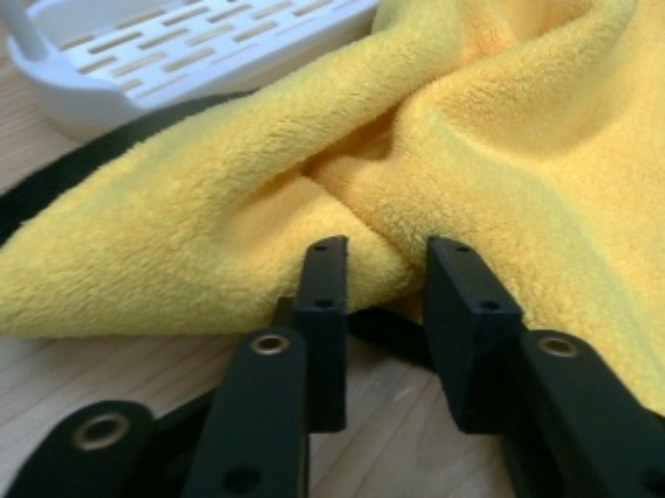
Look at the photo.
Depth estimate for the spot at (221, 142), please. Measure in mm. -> approx. 92 mm
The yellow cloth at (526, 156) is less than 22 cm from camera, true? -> yes
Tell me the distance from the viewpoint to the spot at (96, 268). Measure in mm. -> approx. 84 mm
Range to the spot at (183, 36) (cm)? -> approx. 18.4 cm
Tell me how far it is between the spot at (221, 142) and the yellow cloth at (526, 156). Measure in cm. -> approx. 10.8 cm
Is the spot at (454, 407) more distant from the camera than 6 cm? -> yes
